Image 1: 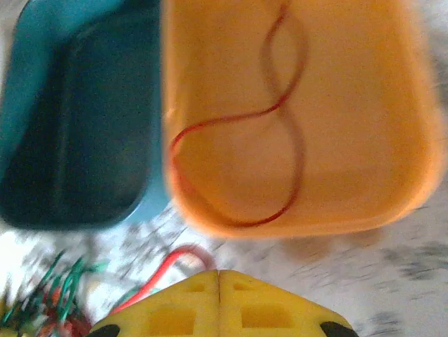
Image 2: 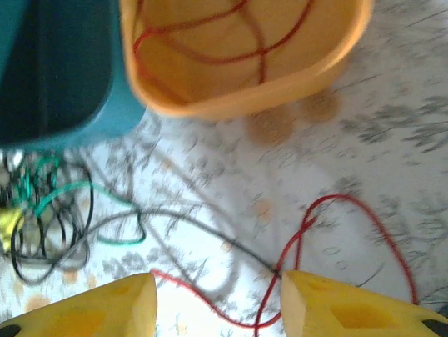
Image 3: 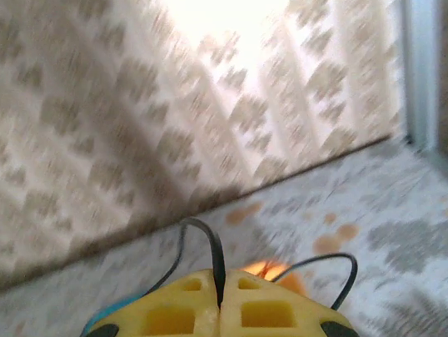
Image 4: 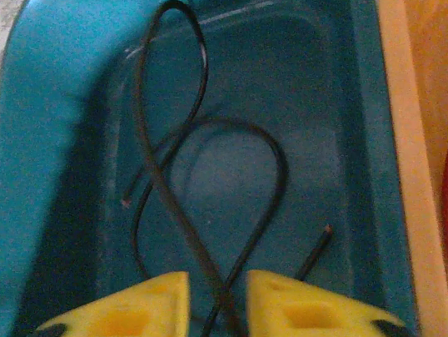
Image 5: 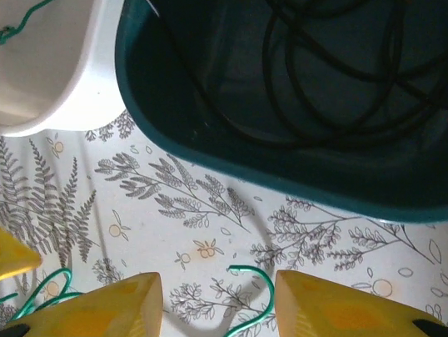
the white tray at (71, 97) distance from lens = 0.145 meters
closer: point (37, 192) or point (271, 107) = point (271, 107)
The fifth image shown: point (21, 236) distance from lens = 0.234 meters
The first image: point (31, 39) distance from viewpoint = 0.317 meters
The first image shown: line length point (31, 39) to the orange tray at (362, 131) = 0.324 meters
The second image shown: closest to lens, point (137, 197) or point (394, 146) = point (394, 146)
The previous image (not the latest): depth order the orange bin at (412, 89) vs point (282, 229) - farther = point (282, 229)
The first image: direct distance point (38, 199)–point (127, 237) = 0.092 meters
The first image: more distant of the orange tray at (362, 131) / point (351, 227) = the orange tray at (362, 131)
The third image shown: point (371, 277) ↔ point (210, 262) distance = 0.253 meters
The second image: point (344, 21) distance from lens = 0.238 meters
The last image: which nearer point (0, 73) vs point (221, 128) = point (221, 128)
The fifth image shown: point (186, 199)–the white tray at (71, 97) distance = 0.087 meters
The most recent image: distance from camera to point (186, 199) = 0.198 meters
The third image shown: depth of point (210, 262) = 0.564 meters
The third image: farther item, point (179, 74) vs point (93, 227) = point (93, 227)
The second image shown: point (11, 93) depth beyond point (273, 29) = 0.051 meters
